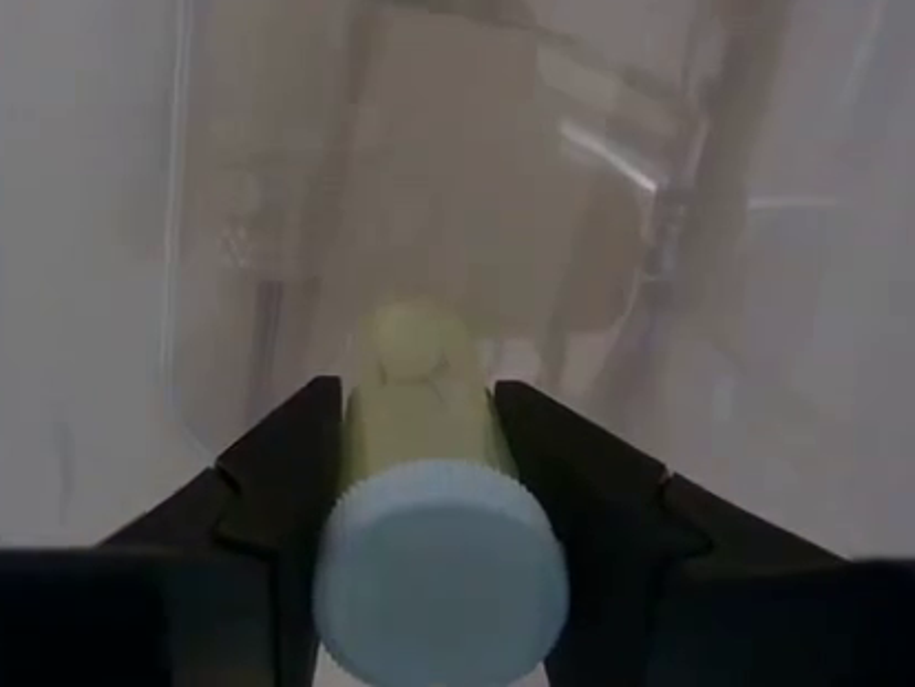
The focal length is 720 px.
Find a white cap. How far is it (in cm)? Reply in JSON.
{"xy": [443, 579], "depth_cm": 7.0}
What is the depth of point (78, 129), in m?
0.125
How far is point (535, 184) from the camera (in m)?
0.124
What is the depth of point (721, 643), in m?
0.052
